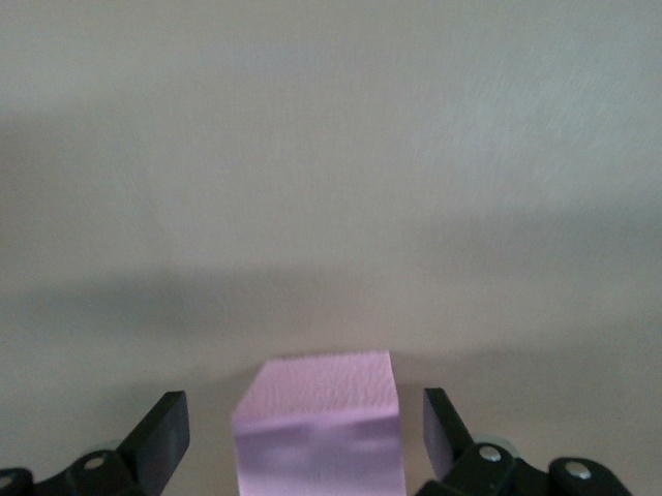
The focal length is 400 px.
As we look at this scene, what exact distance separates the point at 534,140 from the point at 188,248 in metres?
0.17

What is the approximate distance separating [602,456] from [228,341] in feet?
0.62

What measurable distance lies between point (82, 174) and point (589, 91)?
24.1 cm

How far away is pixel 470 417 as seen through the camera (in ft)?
0.64

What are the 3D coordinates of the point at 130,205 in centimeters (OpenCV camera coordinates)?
(-10.0, -2.2, 19.6)

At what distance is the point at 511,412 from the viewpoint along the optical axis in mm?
193

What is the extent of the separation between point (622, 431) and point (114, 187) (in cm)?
27.3

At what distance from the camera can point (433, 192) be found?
0.608 feet

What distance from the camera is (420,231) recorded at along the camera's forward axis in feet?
0.62

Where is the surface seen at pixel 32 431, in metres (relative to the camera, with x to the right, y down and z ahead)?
(-0.159, 0.096, 0.210)

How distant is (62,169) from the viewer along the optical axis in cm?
19.7

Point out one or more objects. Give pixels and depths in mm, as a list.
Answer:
- bench (332, 155): 187 mm

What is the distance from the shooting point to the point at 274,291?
19.4 centimetres

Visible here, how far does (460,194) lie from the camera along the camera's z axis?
0.18 meters

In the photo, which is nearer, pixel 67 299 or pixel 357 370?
pixel 357 370

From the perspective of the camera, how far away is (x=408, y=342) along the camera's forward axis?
19.3 cm

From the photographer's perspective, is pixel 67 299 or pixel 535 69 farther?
pixel 67 299
